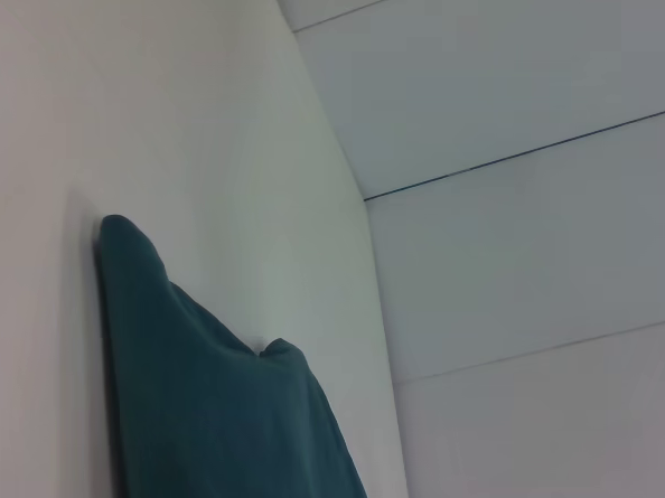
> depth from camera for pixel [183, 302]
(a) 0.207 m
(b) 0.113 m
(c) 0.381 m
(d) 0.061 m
(c) 0.381 m
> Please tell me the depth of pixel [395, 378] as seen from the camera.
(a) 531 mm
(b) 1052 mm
(b) 1052 mm
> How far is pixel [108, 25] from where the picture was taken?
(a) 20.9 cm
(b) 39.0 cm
(b) 39.0 cm
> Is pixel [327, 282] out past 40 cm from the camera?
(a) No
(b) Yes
(b) Yes
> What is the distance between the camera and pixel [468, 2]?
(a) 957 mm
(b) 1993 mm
(a) 957 mm
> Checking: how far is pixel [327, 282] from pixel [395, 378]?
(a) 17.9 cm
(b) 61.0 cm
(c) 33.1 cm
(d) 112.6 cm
(c) 33.1 cm
